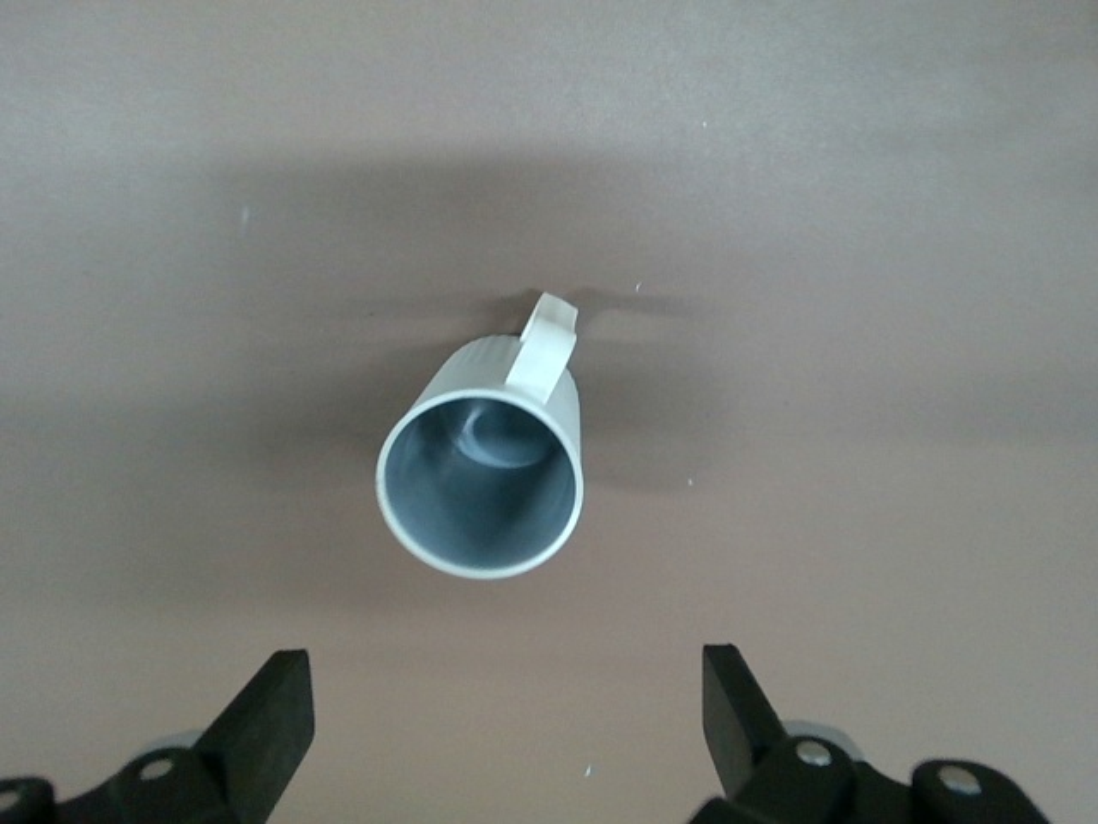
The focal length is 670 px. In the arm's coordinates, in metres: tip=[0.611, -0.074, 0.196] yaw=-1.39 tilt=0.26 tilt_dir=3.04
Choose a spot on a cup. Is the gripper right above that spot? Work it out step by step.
Cup: at (477, 467)
Where the gripper would land: (556, 392)
Offset right in the picture ≈ -0.043 m
Offset up in the picture ≈ -0.042 m
Picture right, in the arm's axes = (cos(yaw), sin(yaw)) = (cos(-1.39), sin(-1.39)) = (0.180, -0.984)
Picture up, in the arm's axes = (-sin(yaw), cos(yaw)) = (0.984, 0.180)
Move = offset right · picture right + offset up · picture up = -0.043 · (0.180, -0.984) + (-0.042) · (0.984, 0.180) = (-0.049, 0.035) m
Target = tip + move = (0.611, -0.074) + (-0.049, 0.035) = (0.562, -0.039) m
Length of the move = √((-0.049)² + 0.035²) = 0.060 m
Lined up (within 0.02 m)? 0.060 ≥ 0.02, so no
